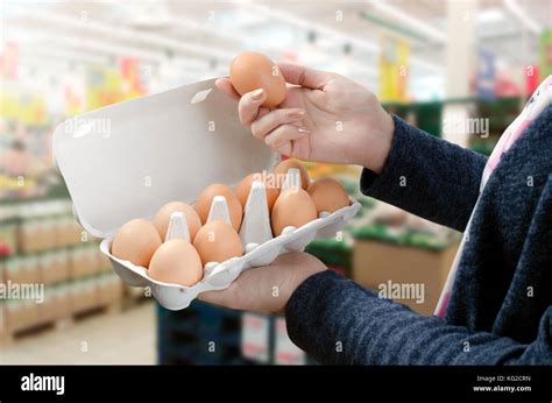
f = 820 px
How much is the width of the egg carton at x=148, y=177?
That'd be about 10.9 inches.

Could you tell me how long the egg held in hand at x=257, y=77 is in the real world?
It comes to about 2.3 inches.

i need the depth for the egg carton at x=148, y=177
I'd say 30.4 inches.

